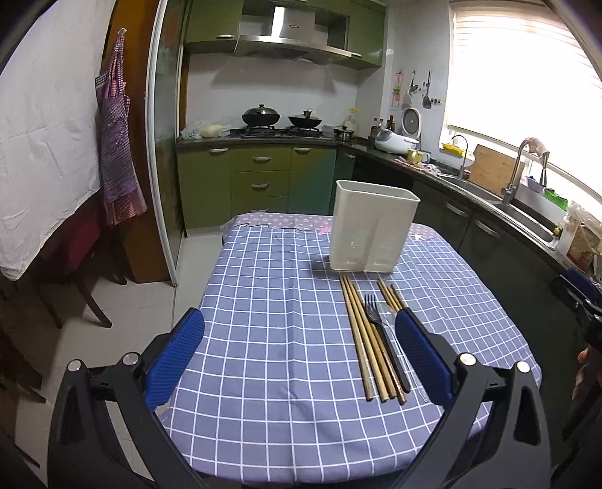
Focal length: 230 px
less depth (the surface at (323, 174) vs the surface at (372, 396))	The surface at (372, 396)
the surface at (183, 221) depth from viewpoint	6.0 ft
the surface at (200, 96) depth	5.4 ft
depth separation the surface at (288, 219) to the surface at (142, 165)	1.1 ft
the surface at (250, 158) z-depth	5.4 ft
